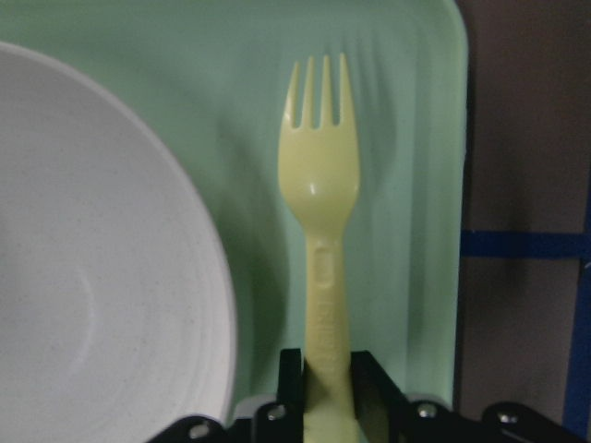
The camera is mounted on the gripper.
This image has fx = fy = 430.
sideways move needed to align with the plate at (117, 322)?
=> left by 8.2 centimeters
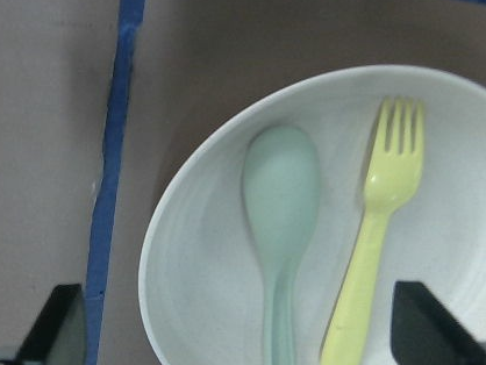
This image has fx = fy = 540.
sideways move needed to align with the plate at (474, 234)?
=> right by 12.7 centimeters
